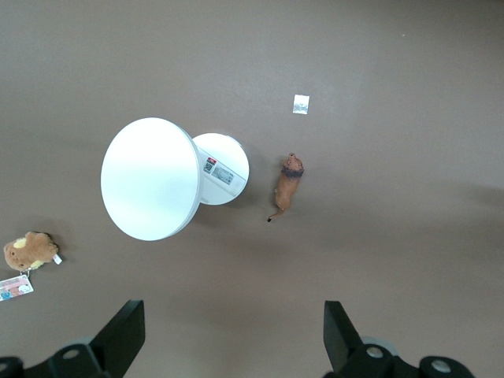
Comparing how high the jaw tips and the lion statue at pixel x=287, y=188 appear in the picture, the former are lower.
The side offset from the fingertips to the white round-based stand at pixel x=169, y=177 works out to 3 inches left.
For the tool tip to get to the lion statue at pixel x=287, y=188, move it 2 inches right, 2 inches up and 13 inches forward.
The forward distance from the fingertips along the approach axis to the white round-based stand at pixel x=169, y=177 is 5 inches.
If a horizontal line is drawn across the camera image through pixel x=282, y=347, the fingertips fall above it.
